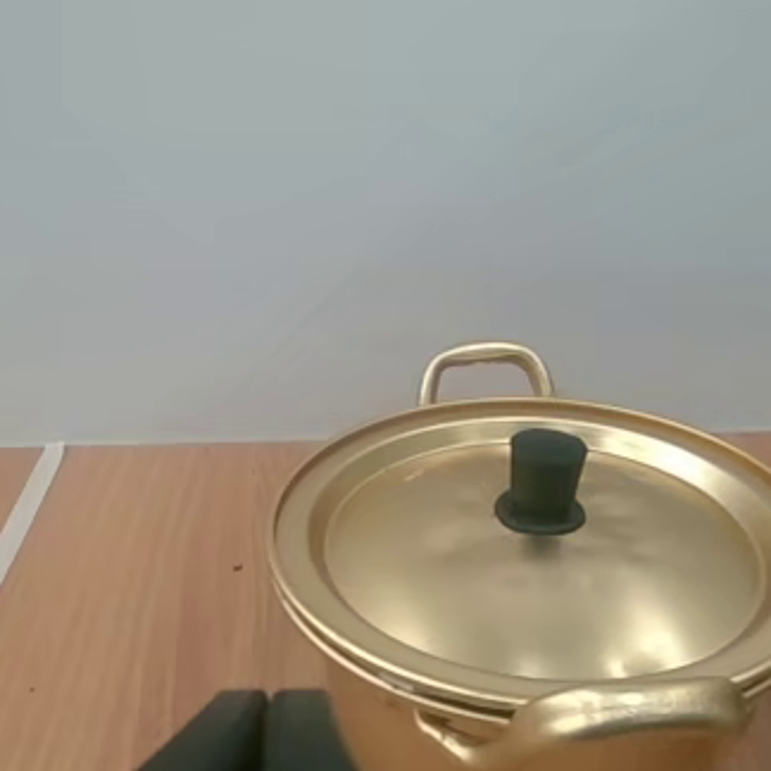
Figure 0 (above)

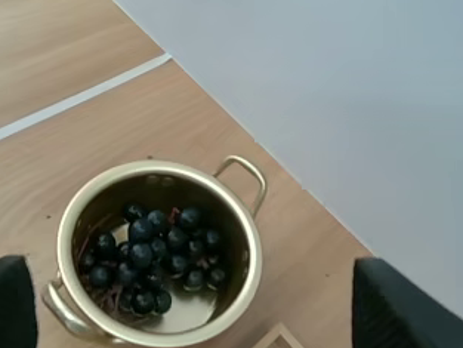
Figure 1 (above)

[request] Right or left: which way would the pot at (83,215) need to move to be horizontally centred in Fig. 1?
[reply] right
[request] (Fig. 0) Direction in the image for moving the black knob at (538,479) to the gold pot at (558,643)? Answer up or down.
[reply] down
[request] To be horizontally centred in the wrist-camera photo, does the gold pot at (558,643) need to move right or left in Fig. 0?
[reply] left
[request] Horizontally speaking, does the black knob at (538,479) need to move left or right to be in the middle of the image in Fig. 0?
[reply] left
